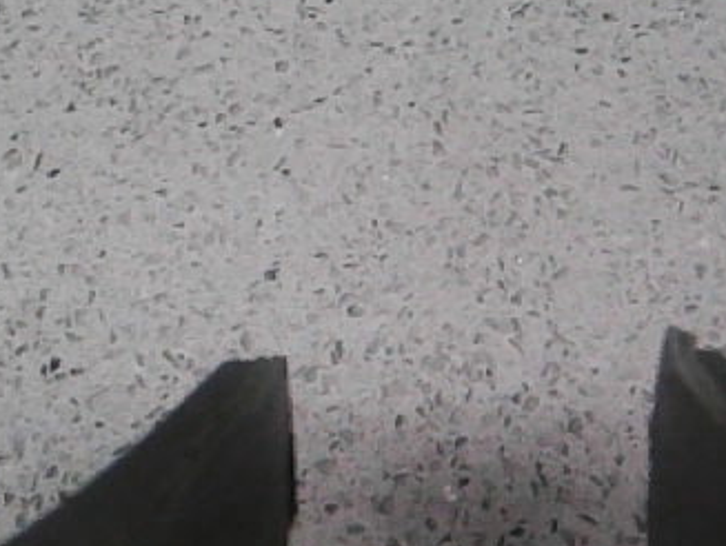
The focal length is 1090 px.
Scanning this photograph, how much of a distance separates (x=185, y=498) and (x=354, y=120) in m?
0.136

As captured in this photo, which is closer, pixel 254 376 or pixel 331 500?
pixel 254 376

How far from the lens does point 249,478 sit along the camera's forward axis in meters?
0.108

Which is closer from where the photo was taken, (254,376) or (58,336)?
(254,376)

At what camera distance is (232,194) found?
0.694ft

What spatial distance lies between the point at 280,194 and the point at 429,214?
0.095ft

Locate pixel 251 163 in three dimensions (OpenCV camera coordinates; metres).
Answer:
(-0.022, -0.021, 0.214)

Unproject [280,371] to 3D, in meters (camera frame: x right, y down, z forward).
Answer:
(-0.009, 0.010, 0.120)

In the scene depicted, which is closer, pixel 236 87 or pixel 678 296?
pixel 678 296

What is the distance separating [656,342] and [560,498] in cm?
3.3

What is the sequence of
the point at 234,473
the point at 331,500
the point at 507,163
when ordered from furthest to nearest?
the point at 507,163
the point at 331,500
the point at 234,473

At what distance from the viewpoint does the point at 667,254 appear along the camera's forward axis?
0.667 ft

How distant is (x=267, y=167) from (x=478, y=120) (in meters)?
0.043

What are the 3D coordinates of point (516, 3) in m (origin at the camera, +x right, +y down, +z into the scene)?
(0.033, -0.058, 0.228)

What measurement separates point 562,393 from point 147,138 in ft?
0.309

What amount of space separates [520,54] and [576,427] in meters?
0.079

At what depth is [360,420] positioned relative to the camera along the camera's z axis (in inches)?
7.60

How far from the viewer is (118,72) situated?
0.224 m

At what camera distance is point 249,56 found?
224mm

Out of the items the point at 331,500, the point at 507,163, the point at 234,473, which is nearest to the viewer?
the point at 234,473

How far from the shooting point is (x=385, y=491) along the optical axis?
0.188 m

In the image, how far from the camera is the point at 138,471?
0.312ft

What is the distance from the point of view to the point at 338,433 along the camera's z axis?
19.2 centimetres
